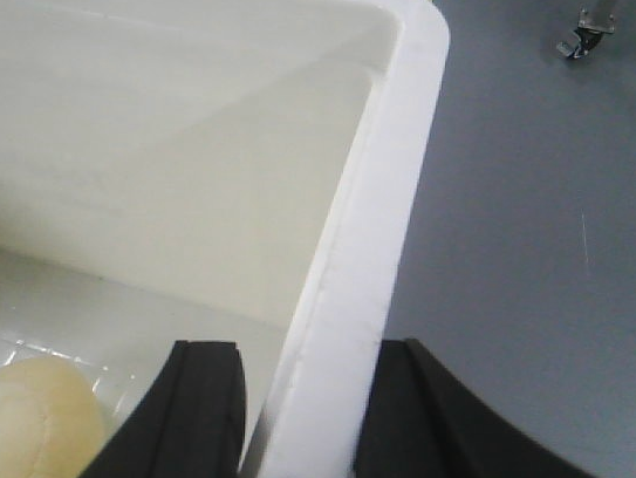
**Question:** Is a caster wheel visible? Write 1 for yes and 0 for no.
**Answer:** 1

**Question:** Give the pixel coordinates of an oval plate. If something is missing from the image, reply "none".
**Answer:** none

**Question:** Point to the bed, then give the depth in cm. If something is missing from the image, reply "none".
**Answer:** none

